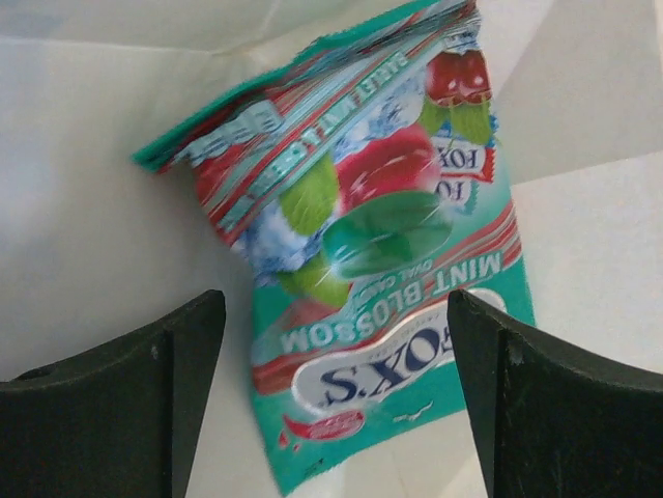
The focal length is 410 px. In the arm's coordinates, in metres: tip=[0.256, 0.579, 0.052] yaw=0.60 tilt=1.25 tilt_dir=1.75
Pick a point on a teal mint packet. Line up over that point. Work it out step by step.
Teal mint packet: at (373, 260)
Where the gripper would land: (335, 297)
Gap right in the image ≈ -0.003 m
Gap up in the image ≈ 0.012 m
Image right, in the arm's axes = (cos(yaw), sin(yaw)) = (cos(0.60), sin(0.60)) = (0.825, 0.565)
Image up, in the arm's axes = (-sin(yaw), cos(yaw)) = (-0.565, 0.825)
Move = gap right × image right + gap up × image up = -0.003 × (0.825, 0.565) + 0.012 × (-0.565, 0.825) = (-0.009, 0.008) m
Goal = tip + move = (0.256, 0.579) + (-0.009, 0.008) = (0.247, 0.587) m
Distance to move = √((-0.009)² + 0.008²) = 0.012 m
Lined up already (within 0.02 m)? 0.012 < 0.02, so yes
